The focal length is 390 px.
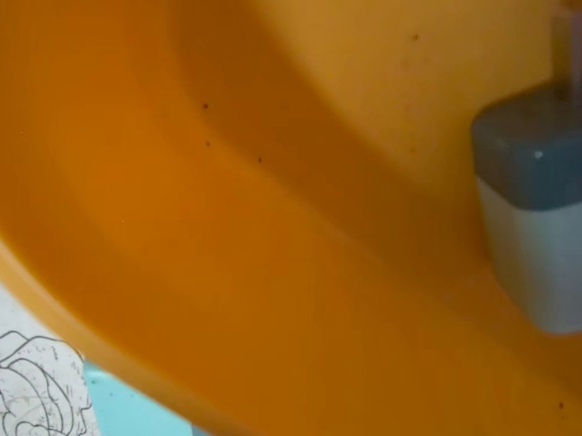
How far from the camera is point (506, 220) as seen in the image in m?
0.094

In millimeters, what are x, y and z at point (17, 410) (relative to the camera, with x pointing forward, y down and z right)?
(139, 74, -112)

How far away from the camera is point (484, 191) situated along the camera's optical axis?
10.1cm

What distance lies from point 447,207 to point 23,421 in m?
0.175

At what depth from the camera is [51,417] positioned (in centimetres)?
14.0

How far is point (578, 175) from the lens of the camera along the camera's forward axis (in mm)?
83

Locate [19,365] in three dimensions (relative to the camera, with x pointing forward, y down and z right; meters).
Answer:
(0.130, 0.053, -0.104)

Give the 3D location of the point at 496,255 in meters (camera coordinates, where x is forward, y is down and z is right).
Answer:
(0.105, 0.009, 0.049)

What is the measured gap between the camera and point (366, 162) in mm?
106

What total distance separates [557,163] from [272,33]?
0.062 meters

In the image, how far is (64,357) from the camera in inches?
5.09

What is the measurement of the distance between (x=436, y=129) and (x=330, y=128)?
2.6cm

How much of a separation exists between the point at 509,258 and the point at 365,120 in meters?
0.045

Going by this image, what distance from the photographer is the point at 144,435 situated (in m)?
0.107

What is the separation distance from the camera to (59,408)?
5.46 inches

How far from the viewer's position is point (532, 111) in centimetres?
9.4

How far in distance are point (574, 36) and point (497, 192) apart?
35mm
